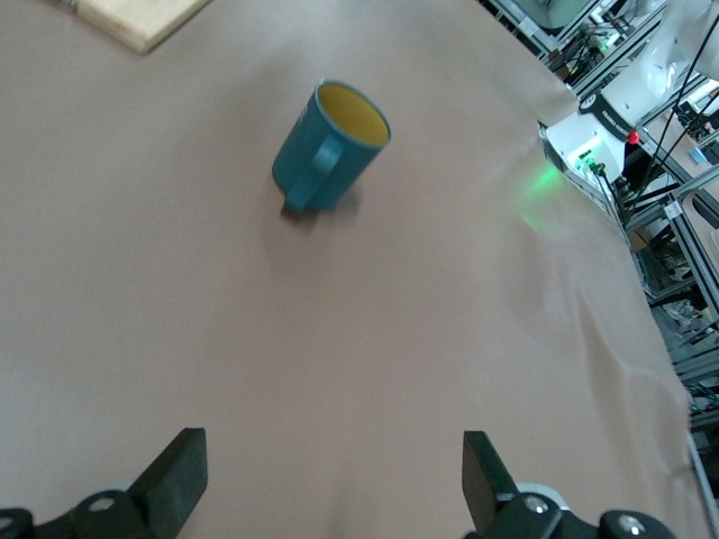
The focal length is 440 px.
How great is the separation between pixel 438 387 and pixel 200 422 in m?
0.217

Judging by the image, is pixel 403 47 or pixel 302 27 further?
pixel 403 47

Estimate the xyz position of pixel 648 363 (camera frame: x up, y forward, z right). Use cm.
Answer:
(-14.5, 70.5, 46.7)

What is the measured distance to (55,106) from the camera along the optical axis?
33.0cm

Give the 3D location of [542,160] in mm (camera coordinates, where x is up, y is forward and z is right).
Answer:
(254, 961, 397)

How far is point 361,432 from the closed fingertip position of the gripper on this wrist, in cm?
17.7

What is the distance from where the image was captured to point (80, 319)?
0.859 feet

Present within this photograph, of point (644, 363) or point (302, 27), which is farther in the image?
point (644, 363)

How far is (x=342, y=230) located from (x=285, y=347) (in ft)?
0.511

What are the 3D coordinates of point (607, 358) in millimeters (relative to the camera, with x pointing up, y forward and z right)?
(-123, 628, 355)

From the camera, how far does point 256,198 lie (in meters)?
0.402

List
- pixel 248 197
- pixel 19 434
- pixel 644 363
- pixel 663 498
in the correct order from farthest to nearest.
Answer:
pixel 644 363 → pixel 663 498 → pixel 248 197 → pixel 19 434

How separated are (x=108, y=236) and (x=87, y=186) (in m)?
0.043

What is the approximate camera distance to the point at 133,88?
0.384 metres

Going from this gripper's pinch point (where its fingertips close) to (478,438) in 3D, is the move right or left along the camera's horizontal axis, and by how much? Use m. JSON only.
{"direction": "right", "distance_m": 0.047}

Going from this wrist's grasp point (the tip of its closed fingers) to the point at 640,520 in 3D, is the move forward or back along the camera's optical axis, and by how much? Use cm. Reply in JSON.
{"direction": "back", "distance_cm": 7.0}

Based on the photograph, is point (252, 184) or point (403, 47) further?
point (403, 47)

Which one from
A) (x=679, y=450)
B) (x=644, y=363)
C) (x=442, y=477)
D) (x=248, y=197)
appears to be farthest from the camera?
(x=644, y=363)

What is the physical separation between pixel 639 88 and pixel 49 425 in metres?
1.105

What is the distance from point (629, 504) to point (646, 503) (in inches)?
1.53

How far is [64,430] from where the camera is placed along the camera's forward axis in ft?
0.752

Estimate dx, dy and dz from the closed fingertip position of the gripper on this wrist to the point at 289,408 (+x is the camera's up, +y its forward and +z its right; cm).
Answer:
(-3.3, 14.4, -4.2)

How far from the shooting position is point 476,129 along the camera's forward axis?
0.825 meters

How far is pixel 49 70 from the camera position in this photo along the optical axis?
34.4 cm

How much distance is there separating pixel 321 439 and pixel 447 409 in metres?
0.136

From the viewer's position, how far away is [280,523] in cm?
26.5

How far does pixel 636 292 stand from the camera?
0.855m
